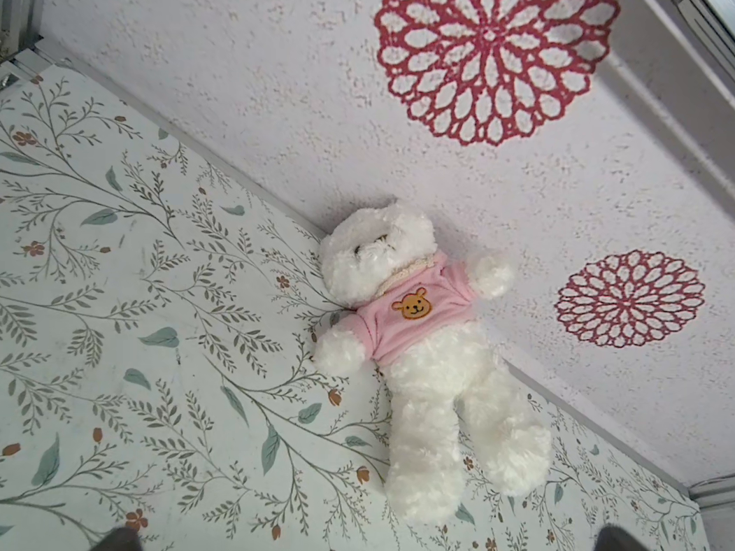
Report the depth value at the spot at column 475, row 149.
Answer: 49.9cm
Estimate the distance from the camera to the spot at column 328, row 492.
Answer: 41.3cm
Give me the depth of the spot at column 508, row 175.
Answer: 51.1cm
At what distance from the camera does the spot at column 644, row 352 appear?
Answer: 63.7cm
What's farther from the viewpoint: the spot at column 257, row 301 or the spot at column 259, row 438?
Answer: The spot at column 257, row 301
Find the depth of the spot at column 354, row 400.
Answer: 47.7cm
